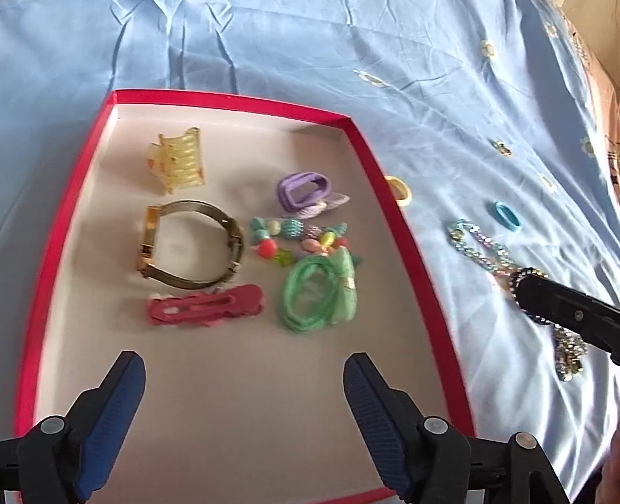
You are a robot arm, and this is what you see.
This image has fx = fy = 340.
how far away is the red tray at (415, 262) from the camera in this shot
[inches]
~8.4in.

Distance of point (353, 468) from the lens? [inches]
~5.7in.

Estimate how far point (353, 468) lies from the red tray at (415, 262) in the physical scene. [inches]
~5.1in.

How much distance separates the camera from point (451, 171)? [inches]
~13.4in.

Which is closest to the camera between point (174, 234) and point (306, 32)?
Point (174, 234).

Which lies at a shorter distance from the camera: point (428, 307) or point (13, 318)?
Point (13, 318).

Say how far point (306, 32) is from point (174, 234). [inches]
~15.3in.

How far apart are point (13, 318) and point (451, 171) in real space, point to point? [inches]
~15.6in.

